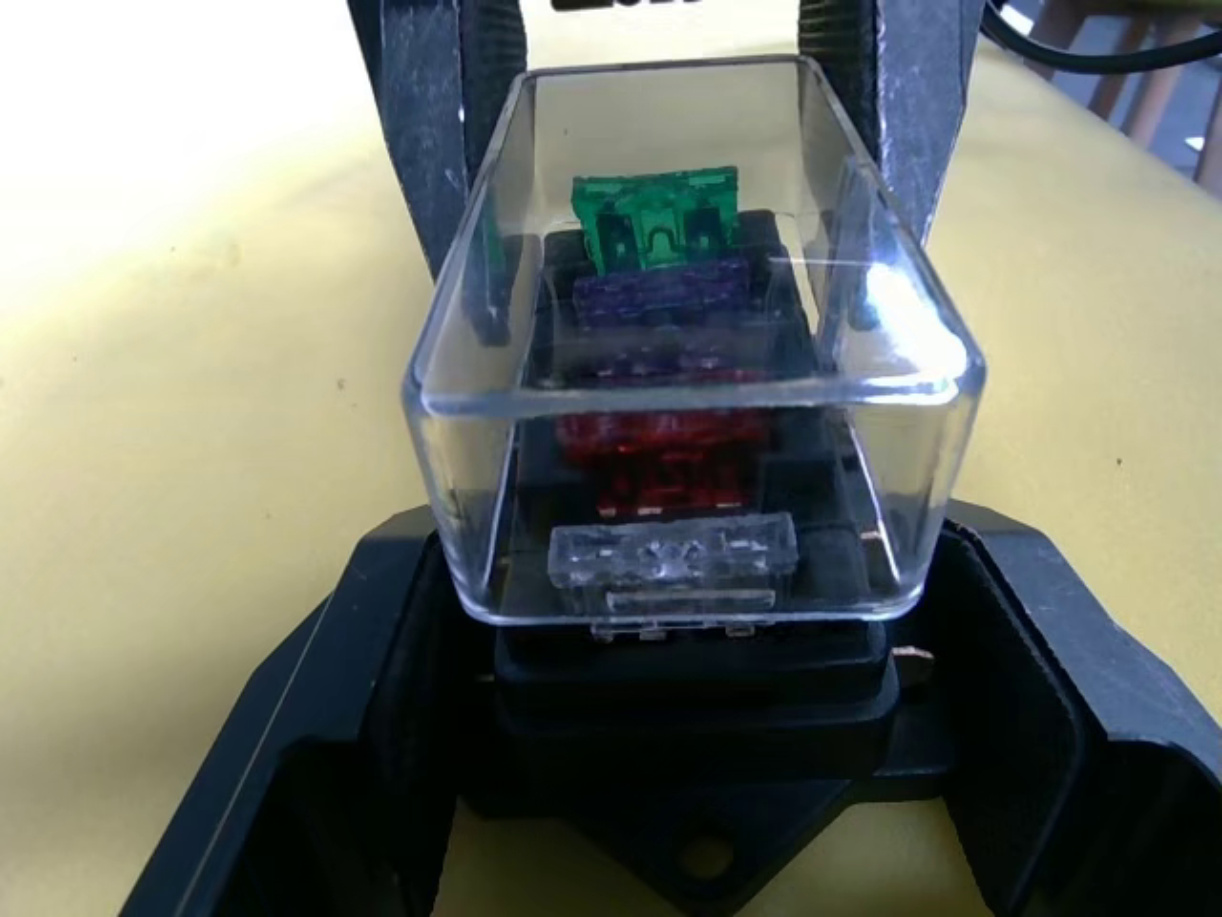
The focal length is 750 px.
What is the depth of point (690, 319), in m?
0.083
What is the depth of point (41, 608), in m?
0.103
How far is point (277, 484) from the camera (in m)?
0.117
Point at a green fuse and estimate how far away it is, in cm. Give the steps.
Location: (673, 218)
Endpoints: (583, 226), (735, 214)
Size in pixels = √((735 - 583)² + (226 - 214)²) = 152 px
Physical size ≈ 1.8 cm
Depth = focal length × physical size / size in pixels = 750 × 1.8 / 152 = 8.9 cm
